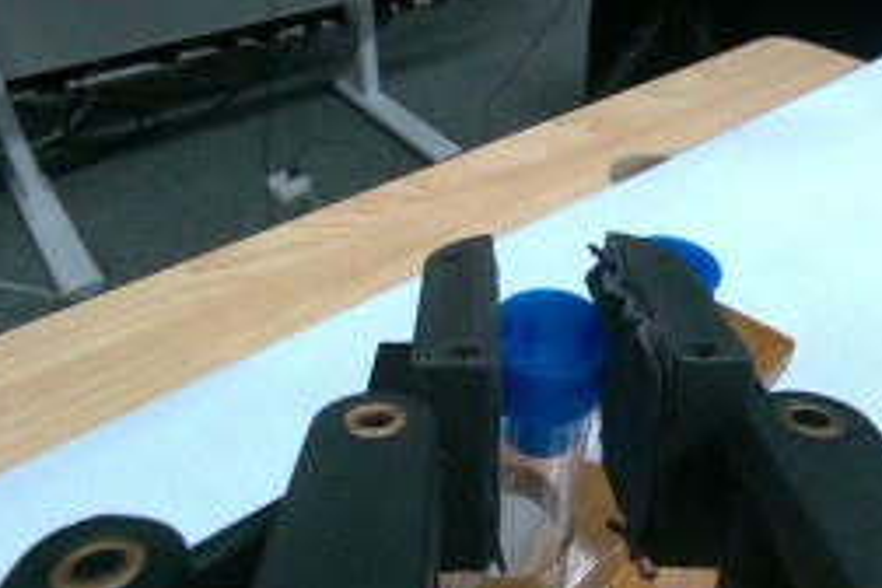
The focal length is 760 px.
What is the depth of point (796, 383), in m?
0.27
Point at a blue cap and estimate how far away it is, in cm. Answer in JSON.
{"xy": [551, 320], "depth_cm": 9.0}
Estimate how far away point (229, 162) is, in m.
1.60
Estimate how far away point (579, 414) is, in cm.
8.9
